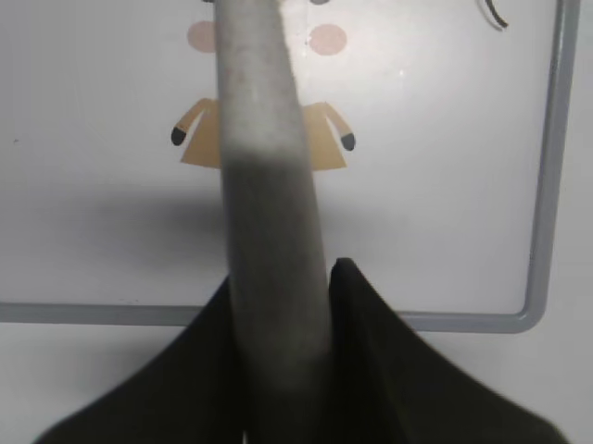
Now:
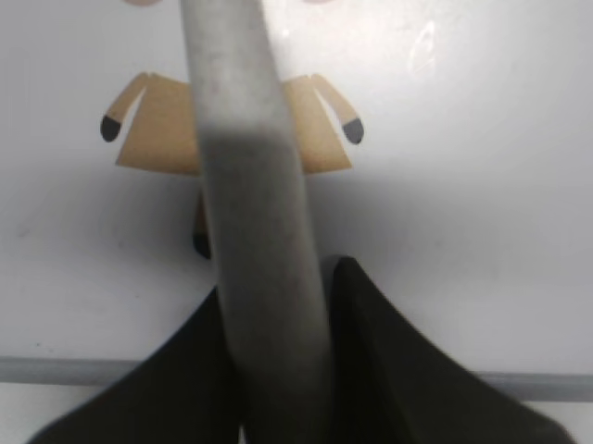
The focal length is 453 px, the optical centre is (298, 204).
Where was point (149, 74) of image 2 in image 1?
[209, 100]
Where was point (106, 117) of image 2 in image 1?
[175, 128]
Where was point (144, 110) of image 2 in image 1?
[203, 124]
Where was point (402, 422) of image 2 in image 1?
on the gripper
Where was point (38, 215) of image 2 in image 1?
[119, 198]
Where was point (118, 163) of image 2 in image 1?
[182, 161]
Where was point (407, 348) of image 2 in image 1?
on the gripper
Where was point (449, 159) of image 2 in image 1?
[413, 161]
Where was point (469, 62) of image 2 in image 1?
[425, 97]
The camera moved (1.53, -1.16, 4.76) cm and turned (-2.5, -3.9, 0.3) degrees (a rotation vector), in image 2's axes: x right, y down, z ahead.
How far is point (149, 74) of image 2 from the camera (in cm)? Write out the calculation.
Match in image 1: (209, 100)
Lens distortion: small
Without the rotation = (209, 100) rotated by (2.5, 3.9, -0.3) degrees = (239, 81)
Disparity in x = 239 - 149 = 90 px
Pixels from centre = 239 - 298 = -59 px
Depth = (focal length * move right - pixels from centre * move ahead) / disparity = (453 * 1.53 - (-59) * 4.76) / 90 = (693.09 - (-280.84)) / 90 = 973.93 / 90 = 10.8 cm
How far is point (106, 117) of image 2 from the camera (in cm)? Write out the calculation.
Match in image 1: (175, 128)
Lens distortion: small
Without the rotation = (175, 128) rotated by (2.5, 3.9, -0.3) degrees = (206, 109)
Disparity in x = 206 - 106 = 100 px
Pixels from centre = 206 - 298 = -92 px
Depth = (focal length * move right - pixels from centre * move ahead) / disparity = (453 * 1.53 - (-92) * 4.76) / 100 = (693.09 - (-437.92)) / 100 = 1131.01 / 100 = 11.3 cm
